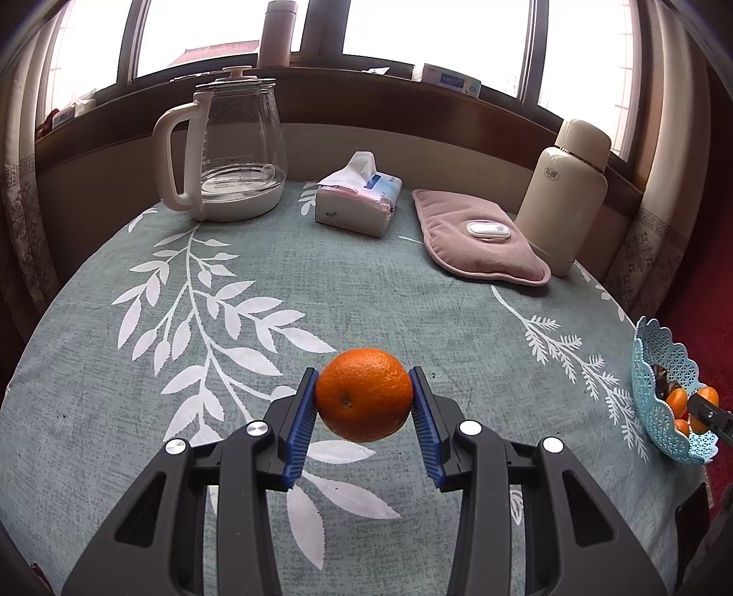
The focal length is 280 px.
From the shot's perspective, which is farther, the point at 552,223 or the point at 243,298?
the point at 552,223

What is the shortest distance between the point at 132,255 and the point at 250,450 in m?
0.296

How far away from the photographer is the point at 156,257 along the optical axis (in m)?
0.239

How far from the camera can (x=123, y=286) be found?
19.7 centimetres

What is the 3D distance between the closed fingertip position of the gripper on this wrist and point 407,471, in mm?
69

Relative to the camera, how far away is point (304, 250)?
285 millimetres

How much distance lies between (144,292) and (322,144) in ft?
1.371

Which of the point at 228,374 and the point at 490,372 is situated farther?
the point at 490,372

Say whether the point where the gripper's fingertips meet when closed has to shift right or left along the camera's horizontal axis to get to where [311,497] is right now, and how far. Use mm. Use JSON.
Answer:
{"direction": "left", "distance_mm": 27}

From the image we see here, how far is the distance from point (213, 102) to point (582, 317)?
0.528m

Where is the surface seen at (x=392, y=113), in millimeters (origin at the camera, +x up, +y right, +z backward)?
(357, 55, -445)

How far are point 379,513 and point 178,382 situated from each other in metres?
0.150

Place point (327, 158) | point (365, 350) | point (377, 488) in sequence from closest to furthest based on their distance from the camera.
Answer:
point (365, 350) → point (377, 488) → point (327, 158)

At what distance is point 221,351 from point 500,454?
0.185m

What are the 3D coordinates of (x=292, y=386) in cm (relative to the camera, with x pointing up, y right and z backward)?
(-5.4, -4.6, -17.3)

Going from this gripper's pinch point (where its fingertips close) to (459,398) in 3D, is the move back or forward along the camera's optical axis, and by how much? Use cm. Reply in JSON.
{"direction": "forward", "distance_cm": 5.5}

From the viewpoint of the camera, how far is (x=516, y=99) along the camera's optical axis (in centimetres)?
51.0

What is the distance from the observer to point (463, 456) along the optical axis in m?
0.068

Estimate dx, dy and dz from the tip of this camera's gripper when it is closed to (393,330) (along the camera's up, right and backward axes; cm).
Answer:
(1.2, 2.5, -9.6)

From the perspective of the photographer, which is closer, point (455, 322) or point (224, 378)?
point (224, 378)

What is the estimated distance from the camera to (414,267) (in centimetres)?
29.1

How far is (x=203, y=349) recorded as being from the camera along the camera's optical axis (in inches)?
7.12

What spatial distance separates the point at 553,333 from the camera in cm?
25.2

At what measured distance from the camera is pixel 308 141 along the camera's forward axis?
46.7cm

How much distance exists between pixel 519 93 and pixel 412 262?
25.82 inches

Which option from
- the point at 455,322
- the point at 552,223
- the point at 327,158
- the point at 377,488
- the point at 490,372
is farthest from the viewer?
the point at 327,158

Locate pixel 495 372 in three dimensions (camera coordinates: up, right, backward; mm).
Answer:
(-56, 107, -206)
